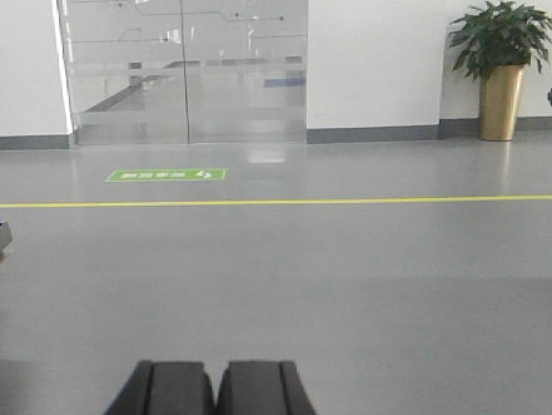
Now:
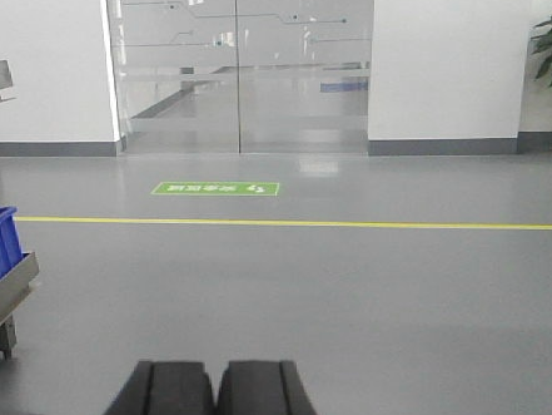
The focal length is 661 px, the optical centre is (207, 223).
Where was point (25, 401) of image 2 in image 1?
[2, 351]
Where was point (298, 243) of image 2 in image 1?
[244, 220]
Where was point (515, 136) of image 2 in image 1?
[436, 122]
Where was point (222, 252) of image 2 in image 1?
[175, 229]
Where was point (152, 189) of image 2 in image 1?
[106, 177]
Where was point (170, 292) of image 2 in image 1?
[129, 264]
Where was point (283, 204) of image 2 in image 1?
[230, 187]
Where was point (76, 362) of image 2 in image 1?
[47, 323]
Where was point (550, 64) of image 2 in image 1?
[465, 57]
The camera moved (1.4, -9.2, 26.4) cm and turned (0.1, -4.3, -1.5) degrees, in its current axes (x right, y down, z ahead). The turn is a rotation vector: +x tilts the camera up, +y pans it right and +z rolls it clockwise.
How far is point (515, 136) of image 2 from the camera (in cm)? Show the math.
In image 1: (436, 122)
Lens distortion: too large to triangulate
Depth ≈ 426.4 cm
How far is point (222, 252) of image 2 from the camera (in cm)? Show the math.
In image 1: (175, 229)
Lens distortion: small
Corrected for the turn = (175, 229) rotated by (-0.1, 4.3, 1.5) degrees = (224, 230)
Shift in y = 230 − 252 = -22 px
Pixels from centre = 230 − 223 = 7 px
Depth = (focal length × move down − pixels from centre × move ahead) ÷ shift = (661 × (-9.2) − 7 × 26.4) ÷ (-22) = (-6081.2 − 184.8) ÷ (-22) = -6266 ÷ (-22) = 284.8 cm
